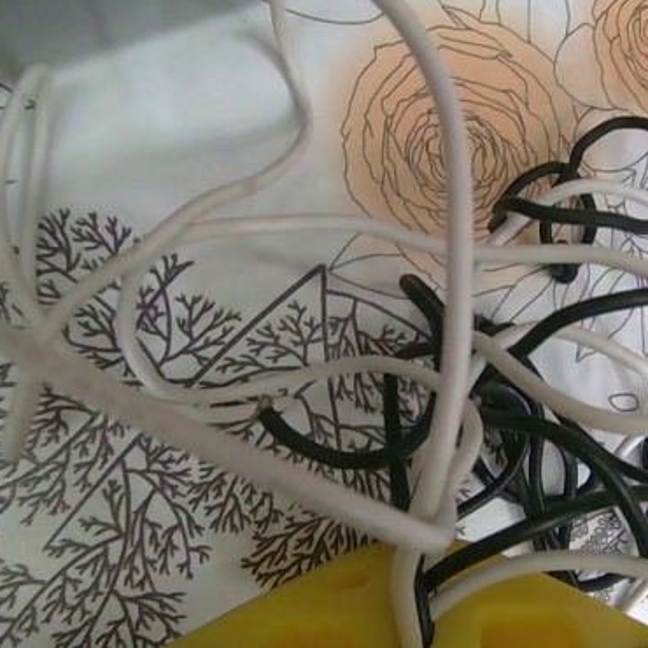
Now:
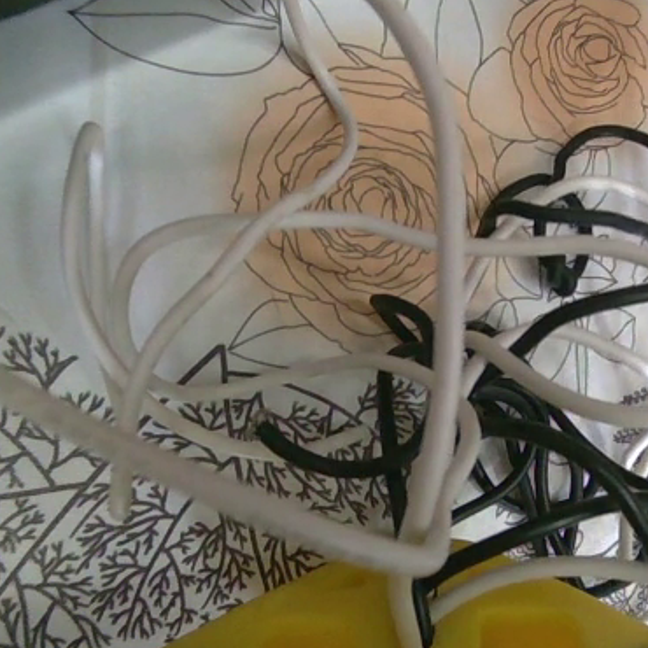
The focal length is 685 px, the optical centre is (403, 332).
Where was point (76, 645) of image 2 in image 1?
[171, 532]
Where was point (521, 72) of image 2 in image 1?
[602, 47]
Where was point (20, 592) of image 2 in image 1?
[125, 475]
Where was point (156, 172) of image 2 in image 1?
[276, 103]
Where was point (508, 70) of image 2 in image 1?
[591, 44]
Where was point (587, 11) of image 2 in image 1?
out of view
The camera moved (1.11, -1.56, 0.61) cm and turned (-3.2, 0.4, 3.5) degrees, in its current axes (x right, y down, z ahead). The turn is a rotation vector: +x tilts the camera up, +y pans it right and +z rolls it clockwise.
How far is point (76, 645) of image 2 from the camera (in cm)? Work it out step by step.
In image 1: (171, 532)
Lens distortion: small
Corrected for the turn = (171, 532) rotated by (3.2, -0.4, -3.5) degrees = (181, 505)
Disparity in y = 505 - 645 = -140 px
Pixels from centre = 505 - 332 = 173 px
Depth = (focal length * move down - pixels from centre * move ahead) / disparity = (685 * (-1.56) - 173 * 0.61) / (-140) = (-1068.6 - 105.53) / (-140) = -1174.13 / (-140) = 8.4 cm
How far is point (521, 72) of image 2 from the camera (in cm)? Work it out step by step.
In image 1: (602, 47)
Lens distortion: small
Corrected for the turn = (602, 47) rotated by (3.2, -0.4, -3.5) degrees = (583, -10)
Disparity in y = -10 - 72 = -82 px
Pixels from centre = -10 - 332 = -342 px
Depth = (focal length * move down - pixels from centre * move ahead) / disparity = (685 * (-1.56) - (-342) * 0.61) / (-82) = (-1068.6 - (-208.62)) / (-82) = -859.98 / (-82) = 10.5 cm
